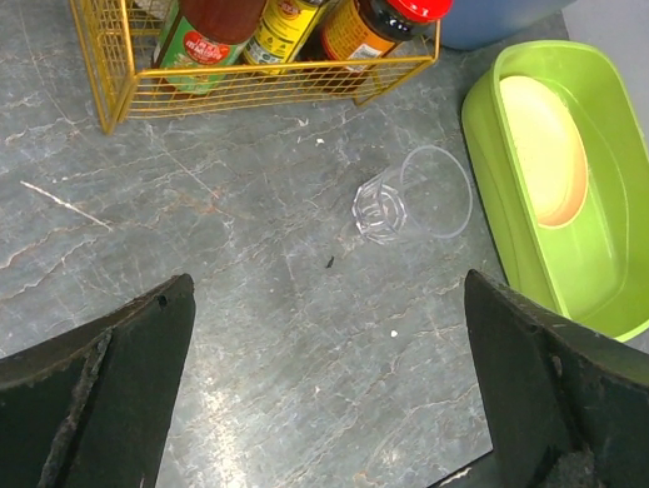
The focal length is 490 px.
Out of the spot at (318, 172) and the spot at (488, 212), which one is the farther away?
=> The spot at (488, 212)
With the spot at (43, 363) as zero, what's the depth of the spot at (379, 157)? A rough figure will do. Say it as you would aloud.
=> Seventeen inches
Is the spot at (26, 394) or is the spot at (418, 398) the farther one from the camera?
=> The spot at (418, 398)
